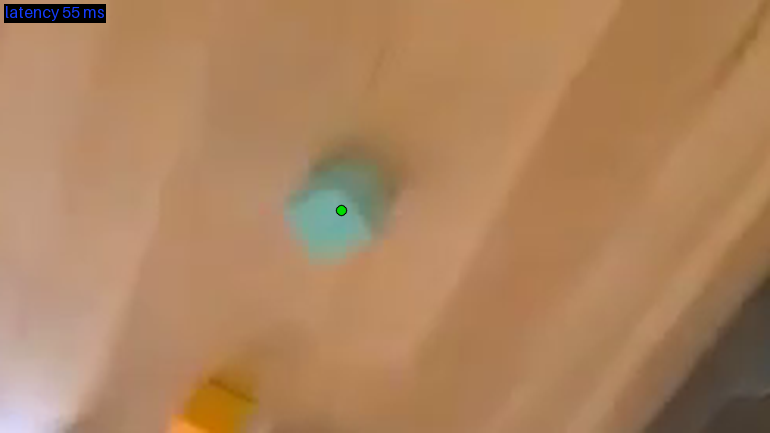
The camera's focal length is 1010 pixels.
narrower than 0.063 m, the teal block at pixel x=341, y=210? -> Yes.
